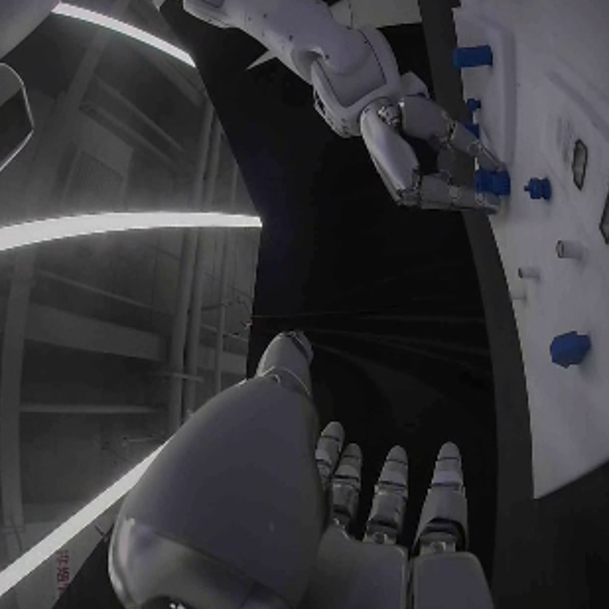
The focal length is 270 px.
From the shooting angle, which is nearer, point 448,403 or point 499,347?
point 499,347

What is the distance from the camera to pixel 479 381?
0.779m

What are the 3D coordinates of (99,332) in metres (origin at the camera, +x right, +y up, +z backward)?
(-1.506, -0.113, -1.636)

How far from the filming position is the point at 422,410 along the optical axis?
82.4cm

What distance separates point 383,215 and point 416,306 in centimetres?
43.0

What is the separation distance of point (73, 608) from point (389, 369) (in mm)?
1337

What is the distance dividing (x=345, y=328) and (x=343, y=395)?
0.790 feet

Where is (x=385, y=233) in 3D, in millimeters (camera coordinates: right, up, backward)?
(375, 268, -1241)

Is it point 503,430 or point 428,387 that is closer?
point 503,430

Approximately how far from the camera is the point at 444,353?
887 mm

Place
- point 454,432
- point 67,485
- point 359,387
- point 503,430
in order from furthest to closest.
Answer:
point 67,485
point 359,387
point 454,432
point 503,430

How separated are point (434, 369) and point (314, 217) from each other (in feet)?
3.046

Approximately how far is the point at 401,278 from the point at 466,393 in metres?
0.466

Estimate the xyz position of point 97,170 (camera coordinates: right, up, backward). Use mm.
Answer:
(-1814, 1069, -1931)

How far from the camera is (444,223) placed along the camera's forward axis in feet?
3.606

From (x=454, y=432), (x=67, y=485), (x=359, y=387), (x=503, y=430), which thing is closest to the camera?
(x=503, y=430)

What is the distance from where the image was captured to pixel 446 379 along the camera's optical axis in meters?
0.840

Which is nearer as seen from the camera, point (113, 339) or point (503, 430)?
point (503, 430)

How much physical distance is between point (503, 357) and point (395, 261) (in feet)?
2.903

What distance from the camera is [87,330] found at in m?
1.563

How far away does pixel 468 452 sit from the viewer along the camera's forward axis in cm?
69.0

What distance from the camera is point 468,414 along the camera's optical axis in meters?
0.745

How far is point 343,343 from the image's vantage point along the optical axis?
110.3 cm
